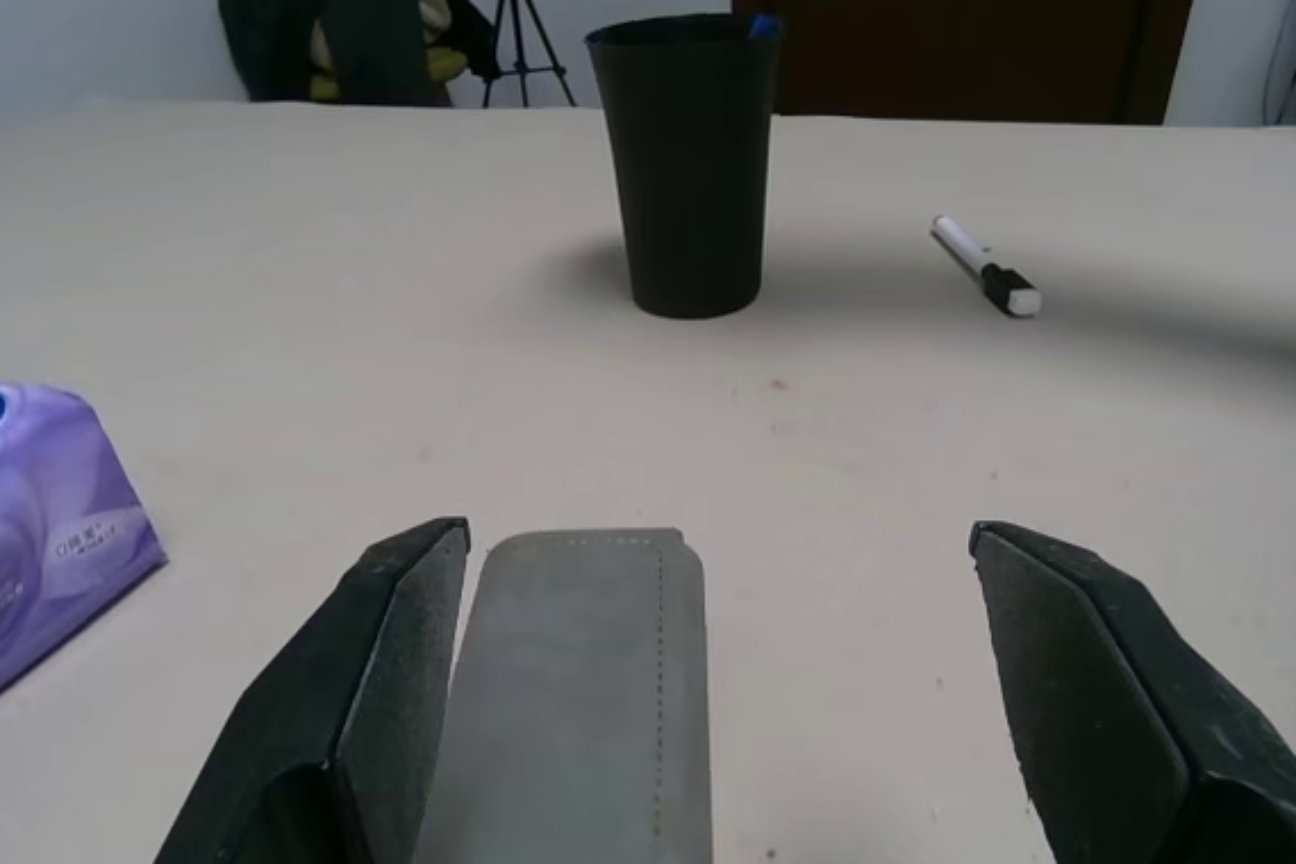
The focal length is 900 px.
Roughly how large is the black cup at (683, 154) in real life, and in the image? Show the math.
Real size ≈ 13.2 cm
Edge pixels: (683, 17), (683, 317)
Size in pixels = 317 - 17 = 300 px
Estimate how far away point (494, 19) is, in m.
2.27
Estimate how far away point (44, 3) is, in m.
1.33
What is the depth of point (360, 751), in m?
0.08
